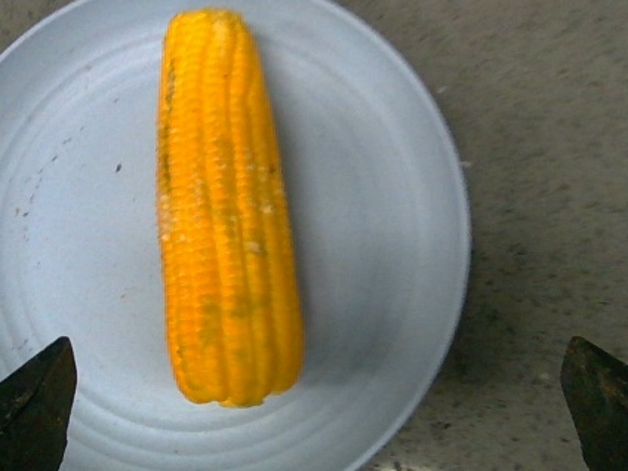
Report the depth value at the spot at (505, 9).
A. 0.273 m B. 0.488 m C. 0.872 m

A.

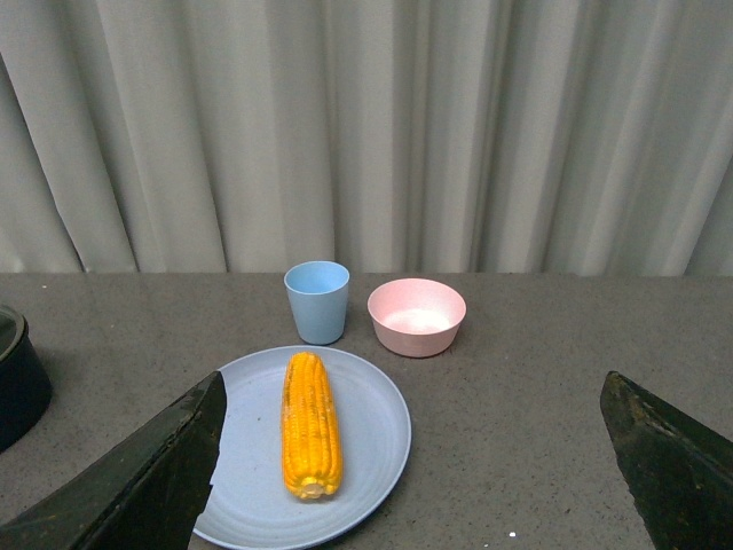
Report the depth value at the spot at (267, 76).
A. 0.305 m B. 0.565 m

B.

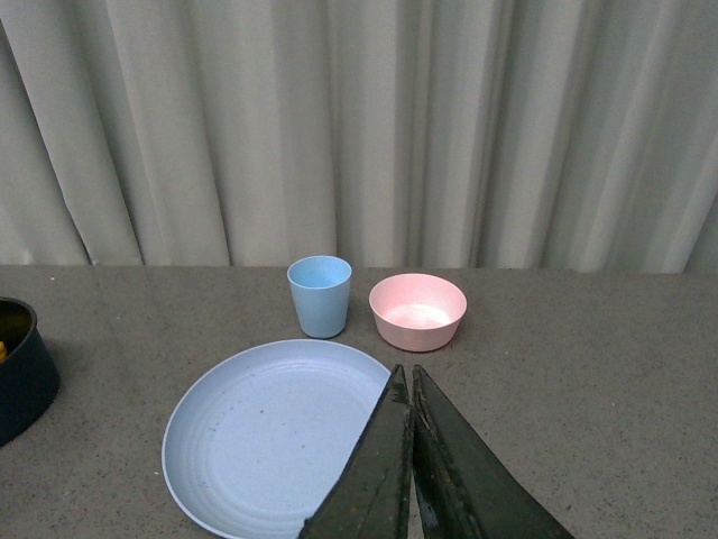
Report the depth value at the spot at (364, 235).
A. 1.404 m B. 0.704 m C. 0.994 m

B.

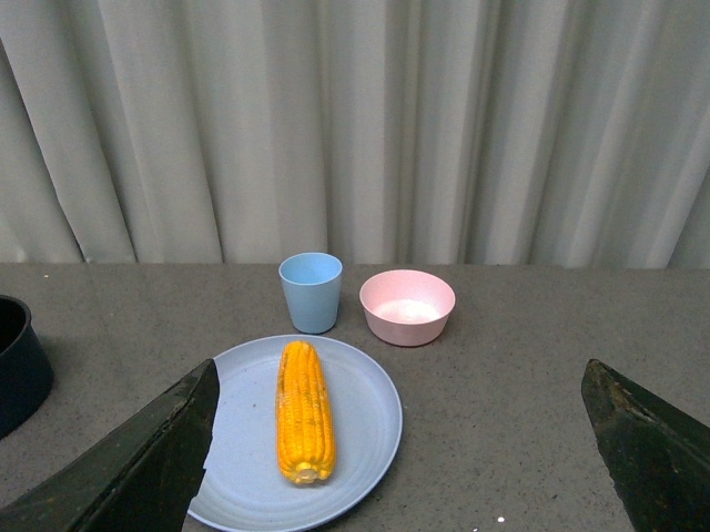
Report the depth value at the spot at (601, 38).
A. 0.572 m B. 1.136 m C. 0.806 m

A.

